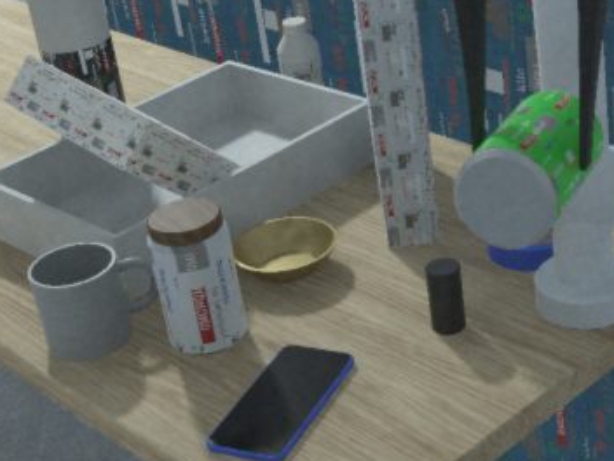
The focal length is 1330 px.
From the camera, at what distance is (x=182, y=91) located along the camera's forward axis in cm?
169.3

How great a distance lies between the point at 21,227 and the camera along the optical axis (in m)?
1.498

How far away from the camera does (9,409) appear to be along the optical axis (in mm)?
2577

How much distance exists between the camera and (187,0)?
232.3 cm

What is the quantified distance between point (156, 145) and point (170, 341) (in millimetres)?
205

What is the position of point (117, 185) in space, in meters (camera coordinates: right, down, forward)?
(-0.227, -0.054, 1.628)

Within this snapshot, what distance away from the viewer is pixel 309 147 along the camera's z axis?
59.55 inches

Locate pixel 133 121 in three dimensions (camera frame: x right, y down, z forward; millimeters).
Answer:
(-174, -110, 1363)

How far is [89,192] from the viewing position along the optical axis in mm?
1622

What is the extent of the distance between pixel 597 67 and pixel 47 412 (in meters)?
1.913

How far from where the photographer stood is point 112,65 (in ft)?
5.425

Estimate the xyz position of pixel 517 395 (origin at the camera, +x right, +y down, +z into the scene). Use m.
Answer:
(0.183, 0.144, 1.154)

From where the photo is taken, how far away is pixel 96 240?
1381 millimetres

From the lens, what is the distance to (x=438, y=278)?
122.0cm

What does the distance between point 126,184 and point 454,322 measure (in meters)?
0.543
